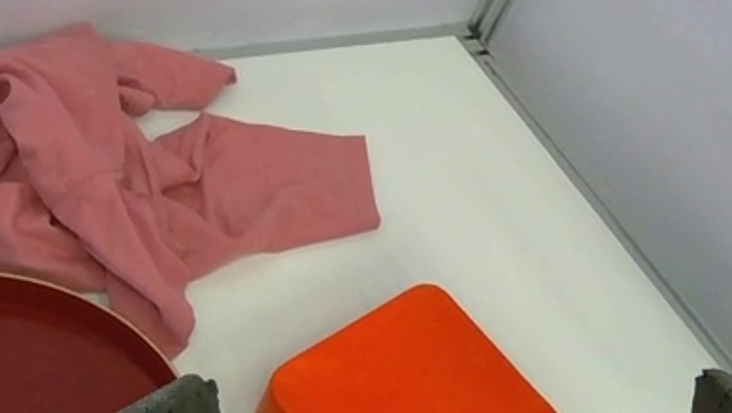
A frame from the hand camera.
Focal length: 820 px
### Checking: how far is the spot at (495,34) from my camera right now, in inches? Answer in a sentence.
The z-distance from the camera to the spot at (495,34) is 43.6 inches.

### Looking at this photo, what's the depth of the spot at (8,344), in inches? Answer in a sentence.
The distance between the lens and the spot at (8,344) is 23.5 inches.

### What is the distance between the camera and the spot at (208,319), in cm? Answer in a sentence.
The depth of the spot at (208,319) is 66.1 centimeters.

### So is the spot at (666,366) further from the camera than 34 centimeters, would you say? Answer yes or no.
Yes.

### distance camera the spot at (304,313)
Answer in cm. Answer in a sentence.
Relative to the camera, the spot at (304,313) sits at a depth of 69.4 centimeters.

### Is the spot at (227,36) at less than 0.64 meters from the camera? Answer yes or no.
No.

